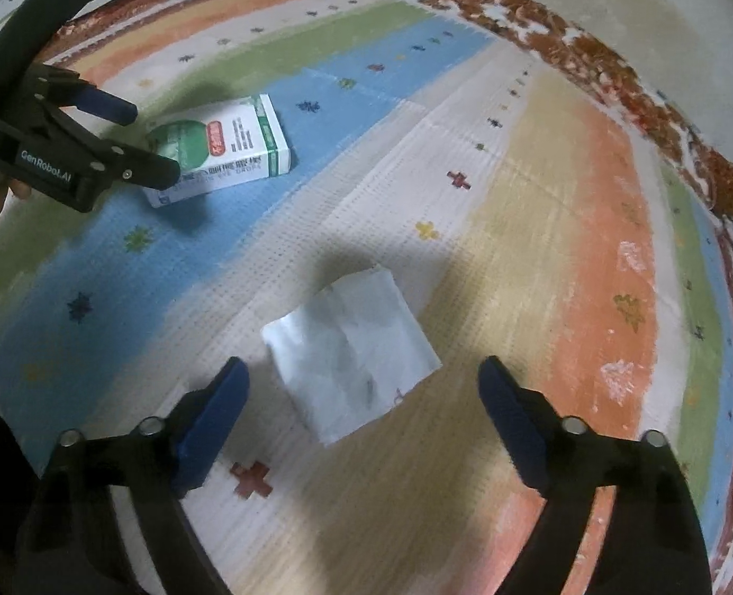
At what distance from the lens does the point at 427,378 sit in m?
0.163

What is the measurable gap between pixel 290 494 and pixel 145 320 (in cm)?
11.6

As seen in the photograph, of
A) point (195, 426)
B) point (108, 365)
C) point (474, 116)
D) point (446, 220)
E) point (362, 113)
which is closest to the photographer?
point (195, 426)

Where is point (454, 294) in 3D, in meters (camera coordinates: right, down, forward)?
(0.052, -0.001, 0.188)

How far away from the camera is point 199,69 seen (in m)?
0.252

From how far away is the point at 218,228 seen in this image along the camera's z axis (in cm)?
17.9

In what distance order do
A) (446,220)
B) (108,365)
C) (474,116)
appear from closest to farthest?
(108,365), (446,220), (474,116)

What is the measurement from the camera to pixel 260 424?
5.37 inches

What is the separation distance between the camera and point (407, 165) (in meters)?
0.227

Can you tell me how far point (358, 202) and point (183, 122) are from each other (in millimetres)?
141

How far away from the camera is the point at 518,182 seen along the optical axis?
24.6cm

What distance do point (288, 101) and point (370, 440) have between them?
26.9 cm

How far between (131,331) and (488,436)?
200mm

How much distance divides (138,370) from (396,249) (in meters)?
0.162

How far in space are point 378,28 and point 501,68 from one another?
7.63 inches

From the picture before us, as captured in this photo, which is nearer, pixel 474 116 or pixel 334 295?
pixel 334 295

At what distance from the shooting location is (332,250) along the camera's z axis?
18.6 centimetres

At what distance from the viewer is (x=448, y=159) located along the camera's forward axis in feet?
0.783

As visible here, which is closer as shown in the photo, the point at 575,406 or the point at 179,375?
the point at 179,375

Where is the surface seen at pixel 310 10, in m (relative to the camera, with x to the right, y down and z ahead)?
(-0.090, -0.458, 0.365)

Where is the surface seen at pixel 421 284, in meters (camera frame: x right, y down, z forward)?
(0.031, -0.007, 0.187)

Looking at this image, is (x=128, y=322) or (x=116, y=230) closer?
(x=128, y=322)

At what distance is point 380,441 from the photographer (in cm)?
14.4
